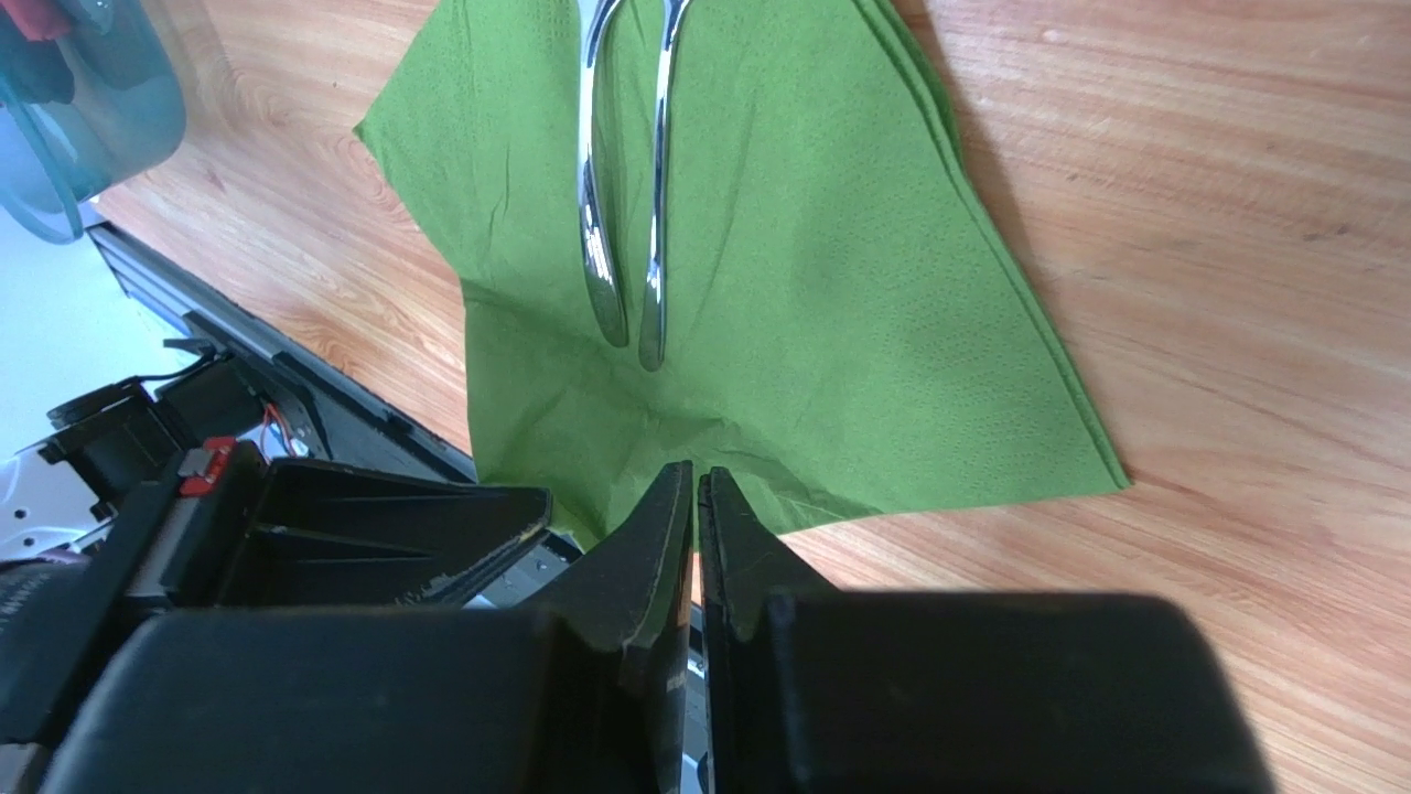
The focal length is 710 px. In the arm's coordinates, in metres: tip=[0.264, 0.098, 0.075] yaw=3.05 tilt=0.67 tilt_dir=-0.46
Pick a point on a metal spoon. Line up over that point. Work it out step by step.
Metal spoon: pixel (610, 290)
Spot straight below the gripper: (837, 341)
Gap right in the image ≈ -0.079 m
Gap up in the image ≈ -0.009 m (as if seen from straight overhead; perspective puts the point's pixel above the landing spot)
Image right, in the arm's axes = (cos(yaw), sin(yaw)) = (cos(3.05), sin(3.05)) = (-0.996, 0.091)
Image up, in the arm's axes = (-sin(yaw), cos(yaw)) = (-0.091, -0.996)
Move = gap right × image right + gap up × image up = -0.079 × (-0.996, 0.091) + (-0.009) × (-0.091, -0.996) = (0.080, 0.002) m
Goal = tip + move = (0.264, 0.098) + (0.080, 0.002) = (0.344, 0.100) m
Length of the move = √(0.080² + 0.002²) = 0.080 m
Lined up before the move (within 0.02 m)? 0.080 ≥ 0.02, so no
